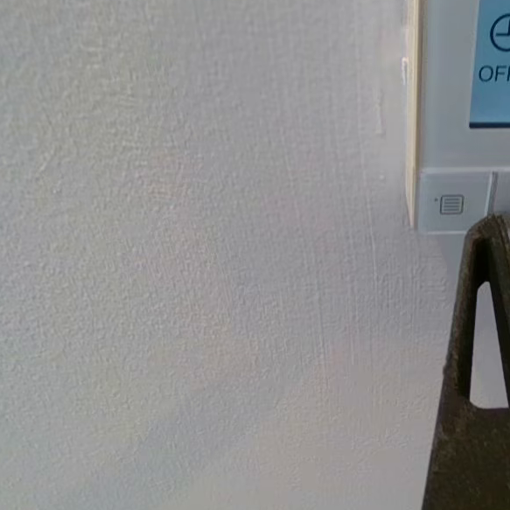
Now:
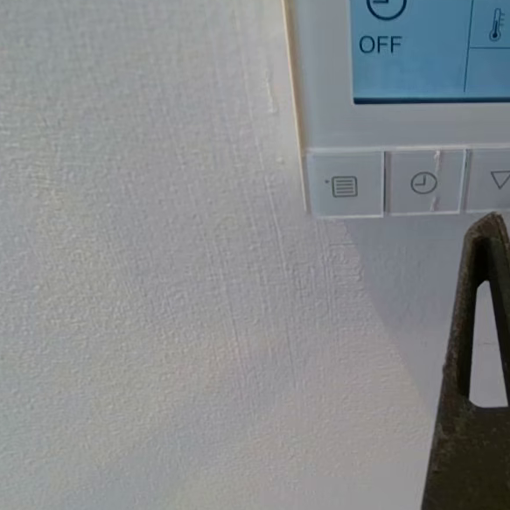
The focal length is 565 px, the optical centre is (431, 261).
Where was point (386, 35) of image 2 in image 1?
[504, 65]
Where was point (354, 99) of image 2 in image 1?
[470, 123]
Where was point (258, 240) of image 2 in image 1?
[354, 252]
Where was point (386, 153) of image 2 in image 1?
[493, 173]
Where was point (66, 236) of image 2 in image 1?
[179, 247]
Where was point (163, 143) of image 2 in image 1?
[276, 161]
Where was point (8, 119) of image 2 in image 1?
[140, 139]
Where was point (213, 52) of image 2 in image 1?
[331, 78]
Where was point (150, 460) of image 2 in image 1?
[230, 460]
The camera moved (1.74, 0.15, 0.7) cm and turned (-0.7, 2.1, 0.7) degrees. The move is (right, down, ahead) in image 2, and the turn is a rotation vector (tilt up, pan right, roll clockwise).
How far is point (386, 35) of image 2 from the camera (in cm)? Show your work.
Same point in image 1: (504, 65)
Lens distortion: small
Without the rotation = (504, 65) rotated by (0.7, -2.1, -0.7) degrees = (481, 57)
Disparity in x = 481 − 386 = 95 px
Pixels from centre = 481 − 431 = 50 px
Depth = (focal length × move right − pixels from centre × move ahead) ÷ disparity = (565 × 1.74 − 50 × 0.7) ÷ 95 = (983.1 − 35) ÷ 95 = 948.1 ÷ 95 = 10.0 cm
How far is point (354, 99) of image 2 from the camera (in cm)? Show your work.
Same point in image 1: (470, 123)
Lens distortion: small
Without the rotation = (470, 123) rotated by (0.7, -2.1, -0.7) degrees = (448, 116)
Disparity in x = 448 − 354 = 94 px
Pixels from centre = 448 − 431 = 17 px
Depth = (focal length × move right − pixels from centre × move ahead) ÷ disparity = (565 × 1.74 − 17 × 0.7) ÷ 94 = (983.1 − 11.9) ÷ 94 = 971.2 ÷ 94 = 10.3 cm
